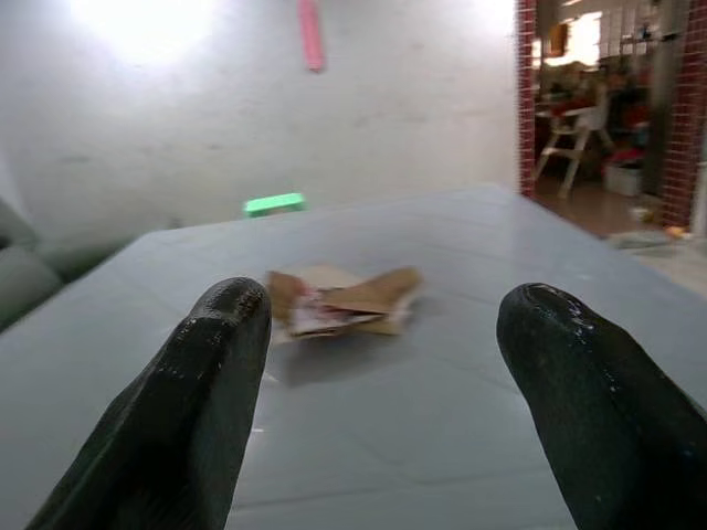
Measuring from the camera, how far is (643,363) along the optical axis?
69 millimetres

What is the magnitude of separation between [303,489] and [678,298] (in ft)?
1.237

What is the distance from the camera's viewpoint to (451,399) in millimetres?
319

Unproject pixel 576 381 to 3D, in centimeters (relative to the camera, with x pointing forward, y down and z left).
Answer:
(7.4, 1.9, -3.7)

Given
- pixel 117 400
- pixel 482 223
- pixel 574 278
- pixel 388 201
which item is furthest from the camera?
pixel 388 201

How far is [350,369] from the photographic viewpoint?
0.373 m

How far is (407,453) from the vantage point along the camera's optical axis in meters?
0.275

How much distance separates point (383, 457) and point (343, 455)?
2.6cm

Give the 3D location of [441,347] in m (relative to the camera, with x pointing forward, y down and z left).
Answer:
(0.386, 0.071, -0.074)

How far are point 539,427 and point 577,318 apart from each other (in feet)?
0.076

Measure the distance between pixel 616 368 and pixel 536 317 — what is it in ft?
0.070

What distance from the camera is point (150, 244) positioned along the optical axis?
2.955 ft

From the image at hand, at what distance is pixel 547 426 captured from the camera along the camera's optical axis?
0.082 metres

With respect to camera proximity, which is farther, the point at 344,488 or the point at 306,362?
the point at 306,362

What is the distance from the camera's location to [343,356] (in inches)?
15.45

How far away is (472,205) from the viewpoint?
2.800ft

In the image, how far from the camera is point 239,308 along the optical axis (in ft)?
0.279

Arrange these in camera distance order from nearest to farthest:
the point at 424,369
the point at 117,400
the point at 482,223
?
the point at 117,400
the point at 424,369
the point at 482,223

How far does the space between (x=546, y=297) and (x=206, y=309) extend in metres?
0.068

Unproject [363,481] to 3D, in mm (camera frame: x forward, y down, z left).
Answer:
(259, 126, -5)

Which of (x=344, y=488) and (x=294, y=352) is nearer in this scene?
(x=344, y=488)

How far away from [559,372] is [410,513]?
0.630ft

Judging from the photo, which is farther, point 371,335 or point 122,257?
point 122,257
